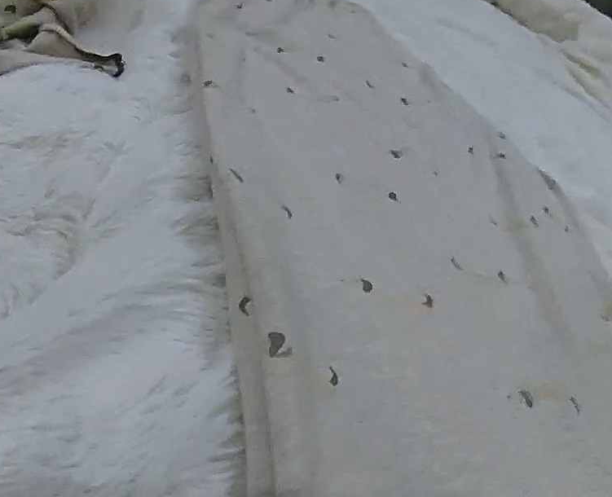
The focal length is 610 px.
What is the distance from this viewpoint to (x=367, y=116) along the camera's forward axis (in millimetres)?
385

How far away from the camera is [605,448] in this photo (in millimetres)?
231

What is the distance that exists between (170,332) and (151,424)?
37 mm

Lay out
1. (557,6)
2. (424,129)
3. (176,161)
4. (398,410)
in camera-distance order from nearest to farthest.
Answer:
(398,410) < (176,161) < (424,129) < (557,6)

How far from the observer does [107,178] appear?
0.243m

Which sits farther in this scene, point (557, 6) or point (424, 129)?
point (557, 6)

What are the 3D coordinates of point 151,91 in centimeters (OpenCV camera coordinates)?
(-8.2, -9.0, 32.4)

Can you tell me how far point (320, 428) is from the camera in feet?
0.578

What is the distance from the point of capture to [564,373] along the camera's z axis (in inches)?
10.20

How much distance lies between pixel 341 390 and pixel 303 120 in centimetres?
19.3

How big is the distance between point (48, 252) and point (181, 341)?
0.058 meters

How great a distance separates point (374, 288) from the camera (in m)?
0.242

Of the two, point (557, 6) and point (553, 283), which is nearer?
point (553, 283)

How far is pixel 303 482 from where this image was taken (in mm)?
158

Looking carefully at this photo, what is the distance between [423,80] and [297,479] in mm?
415

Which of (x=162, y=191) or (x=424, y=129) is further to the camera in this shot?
(x=424, y=129)

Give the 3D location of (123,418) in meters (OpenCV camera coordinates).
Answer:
(-0.049, 0.045, 0.155)

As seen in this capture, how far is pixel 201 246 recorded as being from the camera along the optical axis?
0.228 metres

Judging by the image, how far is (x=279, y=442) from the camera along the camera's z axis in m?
0.165

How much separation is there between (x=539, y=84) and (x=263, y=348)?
0.775 metres

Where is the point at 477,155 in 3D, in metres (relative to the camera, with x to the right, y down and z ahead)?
(0.118, -0.068, 0.411)

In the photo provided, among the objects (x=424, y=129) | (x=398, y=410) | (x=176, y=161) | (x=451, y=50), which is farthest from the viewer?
(x=451, y=50)

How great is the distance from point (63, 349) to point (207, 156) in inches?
5.45
